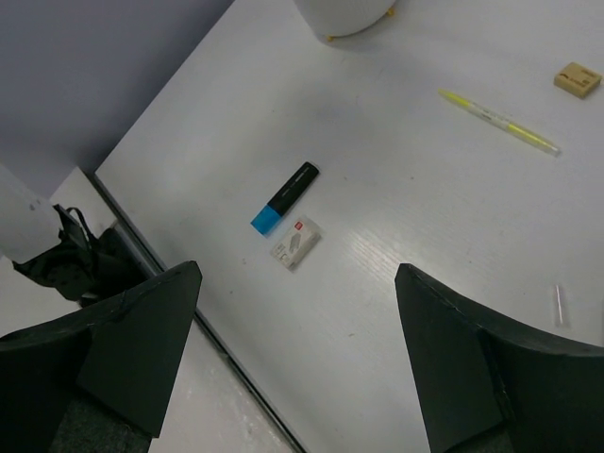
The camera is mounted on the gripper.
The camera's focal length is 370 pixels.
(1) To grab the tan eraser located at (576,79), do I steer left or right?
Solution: Right.
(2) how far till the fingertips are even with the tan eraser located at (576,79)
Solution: 257 millimeters.
